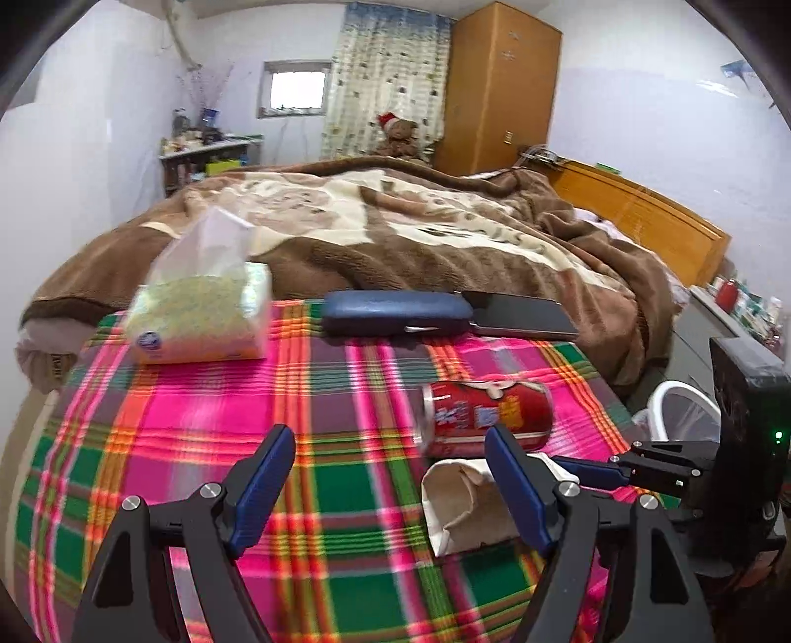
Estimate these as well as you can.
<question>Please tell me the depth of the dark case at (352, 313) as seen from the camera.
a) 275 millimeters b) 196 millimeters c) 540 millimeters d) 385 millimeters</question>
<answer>a</answer>
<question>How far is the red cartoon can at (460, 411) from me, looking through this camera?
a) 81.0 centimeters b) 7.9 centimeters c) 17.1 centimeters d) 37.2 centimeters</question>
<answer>c</answer>
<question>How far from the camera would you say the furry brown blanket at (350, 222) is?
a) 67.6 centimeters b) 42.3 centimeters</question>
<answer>a</answer>
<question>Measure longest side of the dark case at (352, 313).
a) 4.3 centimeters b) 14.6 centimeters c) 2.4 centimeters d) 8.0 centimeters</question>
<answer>b</answer>
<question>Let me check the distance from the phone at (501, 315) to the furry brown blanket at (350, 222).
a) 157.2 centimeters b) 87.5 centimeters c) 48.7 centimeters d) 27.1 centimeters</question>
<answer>c</answer>
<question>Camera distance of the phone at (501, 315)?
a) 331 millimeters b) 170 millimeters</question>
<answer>a</answer>
